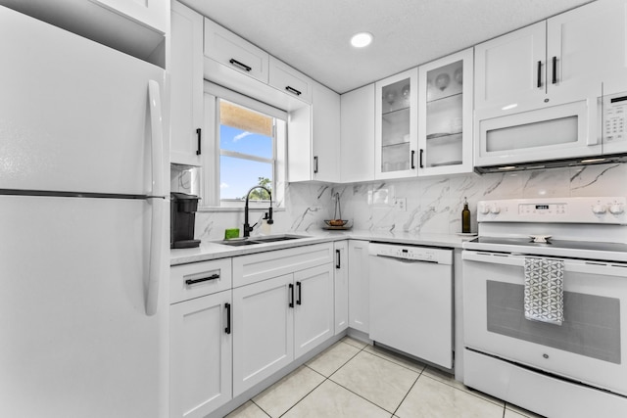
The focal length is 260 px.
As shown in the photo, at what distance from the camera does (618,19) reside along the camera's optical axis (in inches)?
60.0

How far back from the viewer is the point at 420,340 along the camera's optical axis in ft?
6.25

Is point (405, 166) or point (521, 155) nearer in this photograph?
point (521, 155)

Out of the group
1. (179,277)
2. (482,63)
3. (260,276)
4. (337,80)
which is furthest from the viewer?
(337,80)

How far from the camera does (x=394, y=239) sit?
2.04 m

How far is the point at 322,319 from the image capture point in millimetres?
2092

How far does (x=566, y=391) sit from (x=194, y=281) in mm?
2013

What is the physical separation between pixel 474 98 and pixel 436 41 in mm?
519

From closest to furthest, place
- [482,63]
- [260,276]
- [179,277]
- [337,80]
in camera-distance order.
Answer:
[179,277] < [260,276] < [482,63] < [337,80]

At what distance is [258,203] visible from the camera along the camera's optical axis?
97.0 inches

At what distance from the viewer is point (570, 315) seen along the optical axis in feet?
4.48

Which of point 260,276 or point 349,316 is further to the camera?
point 349,316

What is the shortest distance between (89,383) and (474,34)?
2822 millimetres

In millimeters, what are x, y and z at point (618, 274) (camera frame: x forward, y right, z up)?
(1257, 1465, -315)

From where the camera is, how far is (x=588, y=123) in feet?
5.09

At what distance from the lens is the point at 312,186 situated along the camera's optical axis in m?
2.94

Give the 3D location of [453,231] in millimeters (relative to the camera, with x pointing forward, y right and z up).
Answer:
(2369, 1263, -204)

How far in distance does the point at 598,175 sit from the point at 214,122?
2.80m

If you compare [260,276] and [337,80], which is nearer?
[260,276]

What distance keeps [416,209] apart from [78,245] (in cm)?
249

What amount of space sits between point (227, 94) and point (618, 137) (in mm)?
2615

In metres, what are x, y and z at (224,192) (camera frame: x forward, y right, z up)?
(2.23, -0.76, 0.14)

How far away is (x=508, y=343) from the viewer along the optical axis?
5.05 ft
